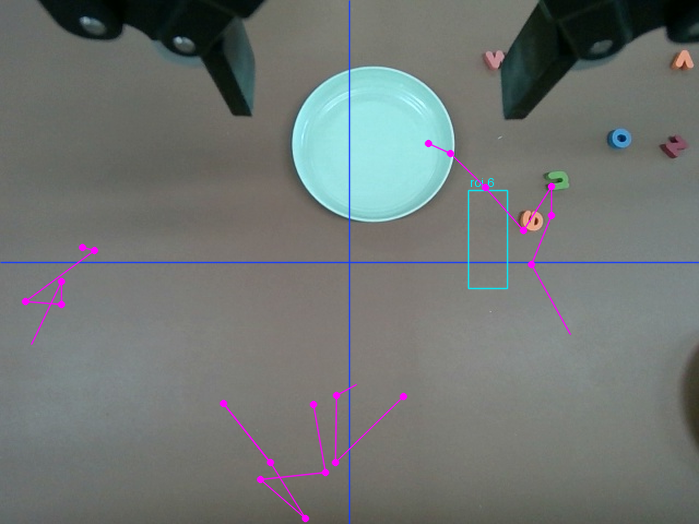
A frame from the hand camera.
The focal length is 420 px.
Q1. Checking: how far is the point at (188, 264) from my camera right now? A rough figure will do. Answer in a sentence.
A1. The depth of the point at (188, 264) is 0.52 meters.

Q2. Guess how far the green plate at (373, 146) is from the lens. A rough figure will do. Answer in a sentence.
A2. Looking through the camera, the green plate at (373, 146) is about 0.53 meters away.

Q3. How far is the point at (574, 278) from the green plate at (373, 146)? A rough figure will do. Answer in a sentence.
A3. Measured point to point, the point at (574, 278) and the green plate at (373, 146) are 0.30 meters apart.

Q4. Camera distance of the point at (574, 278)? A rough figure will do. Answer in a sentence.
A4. The camera depth at the point at (574, 278) is 0.52 meters.

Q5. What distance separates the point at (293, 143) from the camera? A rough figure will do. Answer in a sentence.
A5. The camera depth at the point at (293, 143) is 0.51 meters.

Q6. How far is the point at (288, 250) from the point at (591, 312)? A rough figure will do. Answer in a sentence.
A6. The segment joining the point at (288, 250) and the point at (591, 312) has a length of 0.38 meters.

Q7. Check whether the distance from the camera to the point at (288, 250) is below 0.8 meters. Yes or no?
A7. Yes

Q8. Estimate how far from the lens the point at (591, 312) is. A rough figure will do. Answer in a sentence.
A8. The depth of the point at (591, 312) is 0.52 meters.

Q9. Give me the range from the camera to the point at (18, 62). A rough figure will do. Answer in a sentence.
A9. The distance from the camera to the point at (18, 62) is 0.55 meters.

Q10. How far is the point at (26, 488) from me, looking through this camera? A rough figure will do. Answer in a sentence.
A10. The point at (26, 488) sits 0.49 meters from the camera.

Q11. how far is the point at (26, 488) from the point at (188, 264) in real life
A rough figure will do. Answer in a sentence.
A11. The distance from the point at (188, 264) to the point at (26, 488) is 0.32 meters.

